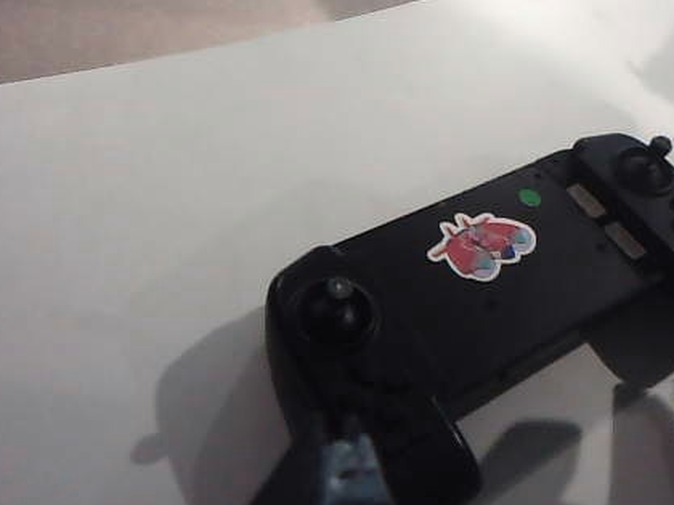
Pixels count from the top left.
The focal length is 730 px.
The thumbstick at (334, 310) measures 28mm across.
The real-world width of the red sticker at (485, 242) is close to 35mm.
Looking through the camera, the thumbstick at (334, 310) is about 267mm away.
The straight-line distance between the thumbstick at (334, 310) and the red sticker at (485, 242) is 81mm.
